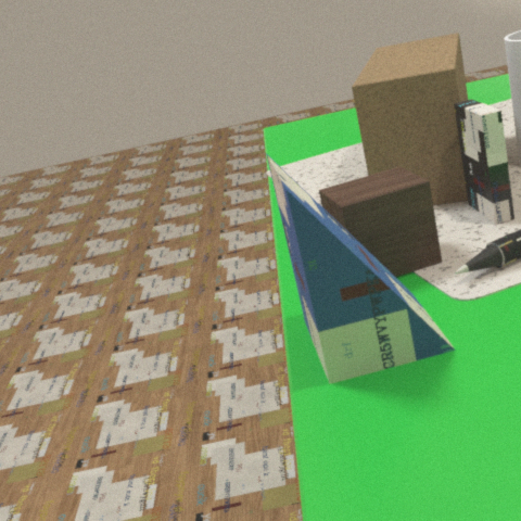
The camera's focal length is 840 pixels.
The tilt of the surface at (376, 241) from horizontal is 90 degrees.
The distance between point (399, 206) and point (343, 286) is 0.13 m.
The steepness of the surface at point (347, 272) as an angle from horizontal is 90 degrees.
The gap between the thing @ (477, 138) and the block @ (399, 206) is 0.06 m.
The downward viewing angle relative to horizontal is 20 degrees.
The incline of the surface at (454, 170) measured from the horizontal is 90 degrees.
